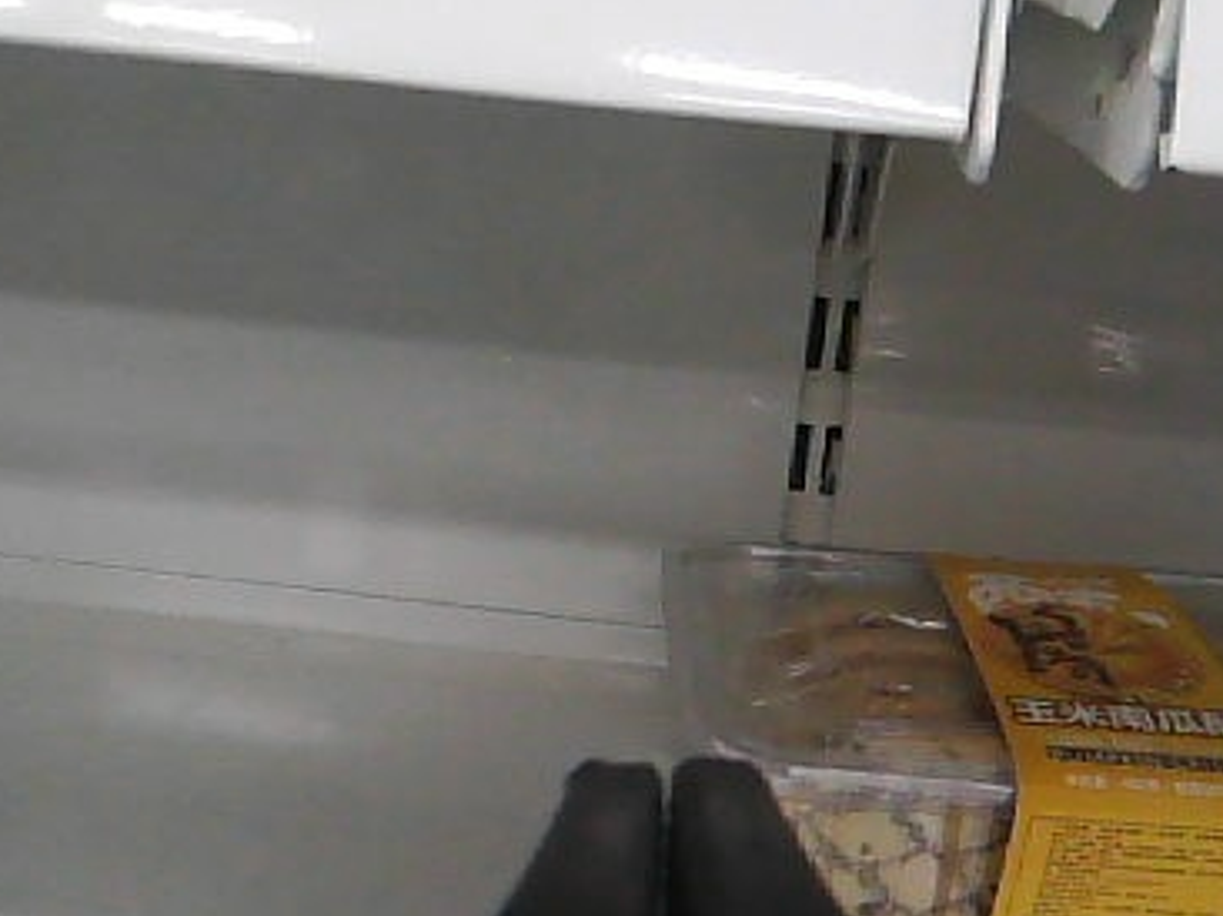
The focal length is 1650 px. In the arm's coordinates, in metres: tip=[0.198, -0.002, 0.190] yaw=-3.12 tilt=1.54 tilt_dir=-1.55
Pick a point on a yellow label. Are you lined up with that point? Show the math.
Yellow label: pixel (1157, 820)
Spot straight below the gripper: below the image
Offset right in the image ≈ 0.143 m
Offset up in the image ≈ 0.249 m
Image right, in the arm's axes = (cos(yaw), sin(yaw)) = (cos(-3.12), sin(-3.12)) = (-1.000, -0.022)
Image up, in the arm's axes = (-sin(yaw), cos(yaw)) = (0.022, -1.000)
Move = offset right * image right + offset up * image up = 0.143 * (-1.000, -0.022) + 0.249 * (0.022, -1.000) = (-0.138, -0.252) m
New position = tip + move = (0.198, -0.002) + (-0.138, -0.252) = (0.060, -0.254) m
Length of the move = sqrt((-0.138)^2 + (-0.252)^2) = 0.287 m
Lined up (within 0.02 m)? 0.287 >= 0.02, so no
